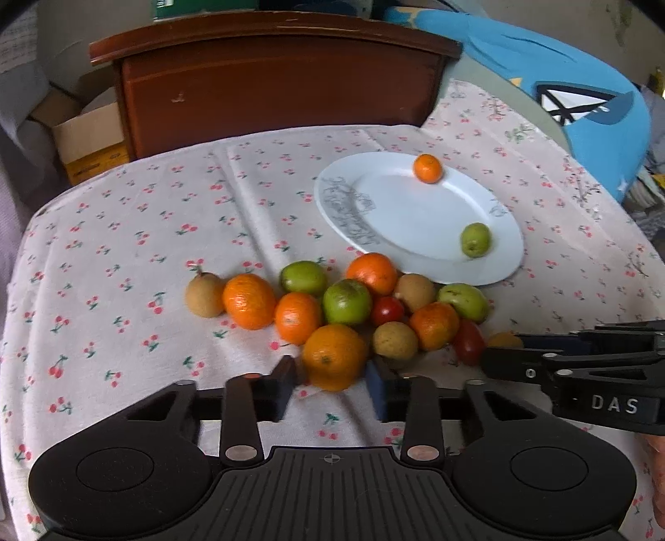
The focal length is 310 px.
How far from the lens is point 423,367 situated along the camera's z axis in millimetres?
178

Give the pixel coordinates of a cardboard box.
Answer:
(89, 142)

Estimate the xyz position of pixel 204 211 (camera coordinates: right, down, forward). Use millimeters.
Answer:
(-116, -68, 254)

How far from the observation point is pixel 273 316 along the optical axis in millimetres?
175

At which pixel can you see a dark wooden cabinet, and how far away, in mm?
(274, 79), 309 mm

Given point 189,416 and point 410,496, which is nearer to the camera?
point 410,496

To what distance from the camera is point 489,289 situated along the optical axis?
229mm

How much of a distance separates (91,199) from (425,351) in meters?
0.35

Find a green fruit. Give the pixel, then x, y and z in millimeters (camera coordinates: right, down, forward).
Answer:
(475, 239), at (114, -38, 230)

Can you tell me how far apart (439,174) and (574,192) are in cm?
17.8

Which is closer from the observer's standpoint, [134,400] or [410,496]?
[410,496]

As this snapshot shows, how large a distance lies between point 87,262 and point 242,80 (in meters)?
0.26

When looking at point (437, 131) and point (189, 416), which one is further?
point (437, 131)

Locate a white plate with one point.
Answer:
(395, 208)

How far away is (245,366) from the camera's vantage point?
0.550 ft

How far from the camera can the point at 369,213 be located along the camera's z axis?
26.9 cm

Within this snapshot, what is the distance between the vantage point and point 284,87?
323 millimetres

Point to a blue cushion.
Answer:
(582,104)

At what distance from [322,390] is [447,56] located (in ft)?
1.67

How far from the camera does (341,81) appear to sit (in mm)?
345

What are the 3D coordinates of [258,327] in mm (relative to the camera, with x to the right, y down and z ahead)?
(-43, 23, 173)

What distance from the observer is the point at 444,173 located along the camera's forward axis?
1.085ft
